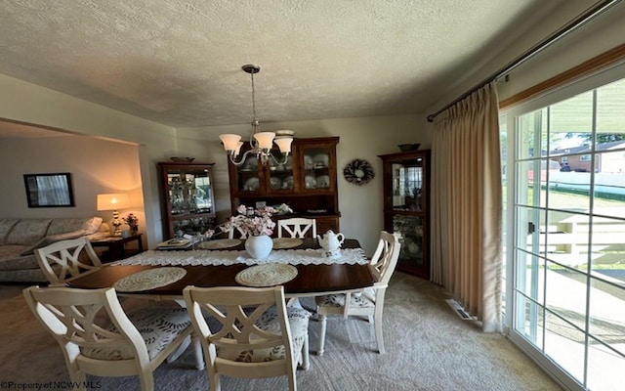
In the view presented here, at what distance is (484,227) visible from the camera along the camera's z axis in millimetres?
2031

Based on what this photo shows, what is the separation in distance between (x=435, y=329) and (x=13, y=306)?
4538mm

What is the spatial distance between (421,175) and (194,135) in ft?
11.6

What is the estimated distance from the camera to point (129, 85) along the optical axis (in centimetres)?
227

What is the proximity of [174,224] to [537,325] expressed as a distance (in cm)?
413

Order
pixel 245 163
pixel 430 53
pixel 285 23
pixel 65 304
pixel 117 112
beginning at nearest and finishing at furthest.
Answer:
pixel 65 304
pixel 285 23
pixel 430 53
pixel 117 112
pixel 245 163

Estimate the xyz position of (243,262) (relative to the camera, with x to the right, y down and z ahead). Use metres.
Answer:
(-0.56, 0.54, 2.01)

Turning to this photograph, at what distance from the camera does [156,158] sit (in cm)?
365

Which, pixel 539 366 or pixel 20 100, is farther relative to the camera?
pixel 20 100

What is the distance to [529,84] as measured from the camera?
67.3 inches

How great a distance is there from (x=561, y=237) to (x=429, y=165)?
5.64 feet

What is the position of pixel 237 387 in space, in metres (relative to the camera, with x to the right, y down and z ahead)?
(-0.49, 1.25, 1.62)

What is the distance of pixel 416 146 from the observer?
3.33 m

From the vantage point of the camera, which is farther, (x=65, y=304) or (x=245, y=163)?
(x=245, y=163)

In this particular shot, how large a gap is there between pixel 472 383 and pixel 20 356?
11.2 feet

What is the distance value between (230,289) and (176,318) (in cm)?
92

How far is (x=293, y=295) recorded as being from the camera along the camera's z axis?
1.51 m

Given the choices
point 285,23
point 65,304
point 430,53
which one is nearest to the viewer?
point 65,304

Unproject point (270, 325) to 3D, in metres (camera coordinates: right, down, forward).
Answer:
(-0.26, 0.83, 1.58)

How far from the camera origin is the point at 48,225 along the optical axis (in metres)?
4.10

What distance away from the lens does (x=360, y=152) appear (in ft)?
12.8

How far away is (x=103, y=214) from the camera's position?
4.39m

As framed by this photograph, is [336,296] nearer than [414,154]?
Yes
